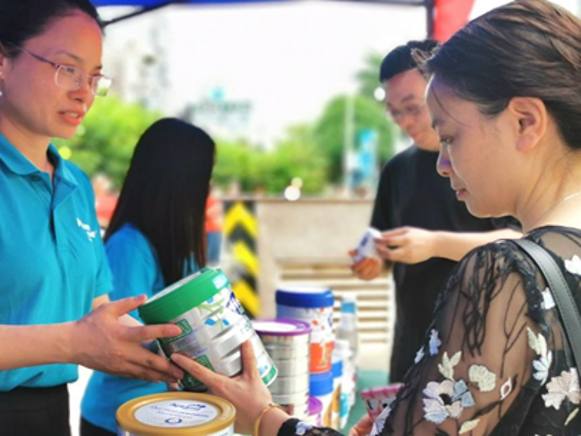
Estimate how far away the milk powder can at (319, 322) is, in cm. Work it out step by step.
Edge pixels: (311, 286), (311, 373)
Real size ≈ 22.5 cm
Size in pixels = 373 - 286 = 87 px
Focal length ≈ 650 px
Depth = focal length · real size / size in pixels = 650 · 22.5 / 87 = 168.1 cm
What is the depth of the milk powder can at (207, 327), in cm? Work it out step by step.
Edge pixels: (204, 269), (268, 386)
Real size ≈ 22.2 cm
Size in pixels = √((268 - 204)² + (386 - 269)²) = 133 px
Depth = focal length · real size / size in pixels = 650 · 22.2 / 133 = 108.5 cm
